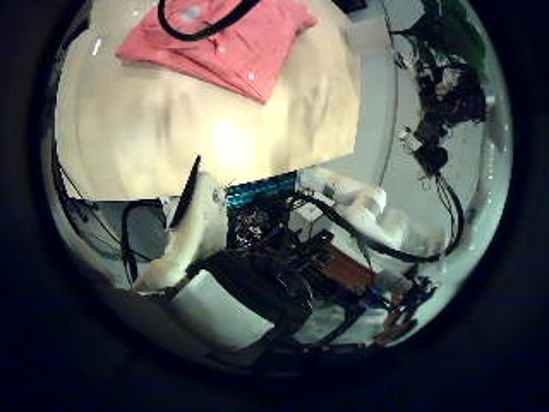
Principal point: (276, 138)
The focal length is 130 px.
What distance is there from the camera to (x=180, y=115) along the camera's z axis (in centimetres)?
20.7

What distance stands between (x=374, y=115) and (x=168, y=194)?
118.7 centimetres

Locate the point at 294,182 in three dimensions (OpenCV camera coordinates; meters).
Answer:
(0.071, 0.176, 0.505)

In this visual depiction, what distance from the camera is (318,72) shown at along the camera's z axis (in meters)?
0.387

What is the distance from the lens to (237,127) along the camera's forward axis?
0.279 m

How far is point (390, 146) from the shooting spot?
0.765 m

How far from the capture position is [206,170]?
257 mm

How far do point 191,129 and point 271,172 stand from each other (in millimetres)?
234

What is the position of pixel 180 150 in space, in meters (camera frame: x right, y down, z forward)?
(-0.187, 0.022, 0.218)

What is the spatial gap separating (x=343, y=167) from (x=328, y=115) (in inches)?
33.30

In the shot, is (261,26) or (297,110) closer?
(261,26)

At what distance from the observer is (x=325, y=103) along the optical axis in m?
0.434

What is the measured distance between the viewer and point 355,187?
0.345m

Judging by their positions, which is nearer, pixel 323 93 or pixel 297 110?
pixel 297 110

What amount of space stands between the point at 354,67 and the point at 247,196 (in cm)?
72.6

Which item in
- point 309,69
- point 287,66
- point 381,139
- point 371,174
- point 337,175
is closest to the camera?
point 287,66

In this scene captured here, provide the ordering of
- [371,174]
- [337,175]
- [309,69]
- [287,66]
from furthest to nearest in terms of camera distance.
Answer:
[371,174]
[337,175]
[309,69]
[287,66]

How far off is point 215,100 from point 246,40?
0.132m

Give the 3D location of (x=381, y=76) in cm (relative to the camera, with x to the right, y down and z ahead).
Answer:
(76.8, -45.7, 71.5)

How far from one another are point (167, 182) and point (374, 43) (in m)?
0.840

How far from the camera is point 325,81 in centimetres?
41.4

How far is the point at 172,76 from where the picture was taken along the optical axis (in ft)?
0.594
